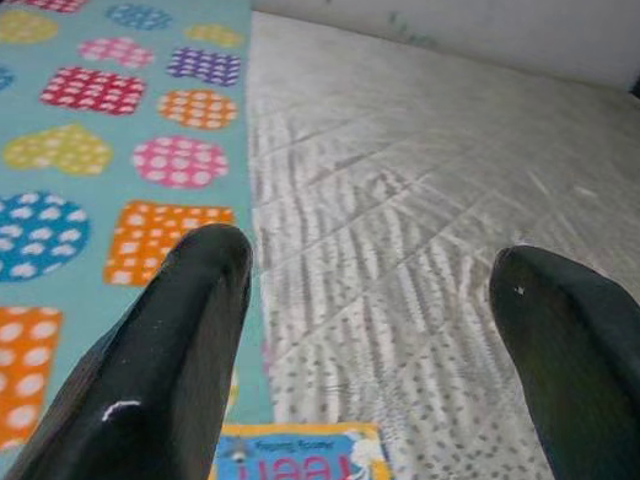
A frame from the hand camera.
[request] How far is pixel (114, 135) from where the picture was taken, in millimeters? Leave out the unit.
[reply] 685
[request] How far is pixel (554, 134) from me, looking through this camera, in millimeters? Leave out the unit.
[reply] 1092
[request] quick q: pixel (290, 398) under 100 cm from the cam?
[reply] yes
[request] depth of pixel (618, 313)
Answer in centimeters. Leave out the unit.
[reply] 7.1
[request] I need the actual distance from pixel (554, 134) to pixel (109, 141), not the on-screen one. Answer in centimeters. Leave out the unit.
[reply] 91.2
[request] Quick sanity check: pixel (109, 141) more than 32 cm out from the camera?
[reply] yes
